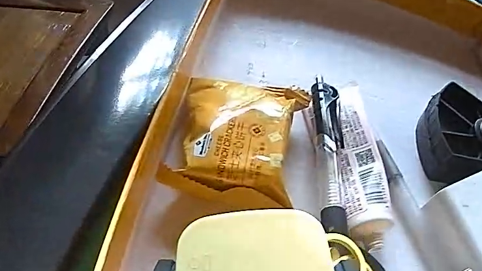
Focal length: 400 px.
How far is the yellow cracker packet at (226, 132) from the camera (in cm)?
19.4
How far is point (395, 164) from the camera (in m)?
0.21
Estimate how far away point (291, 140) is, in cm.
21.7
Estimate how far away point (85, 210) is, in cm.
18.3
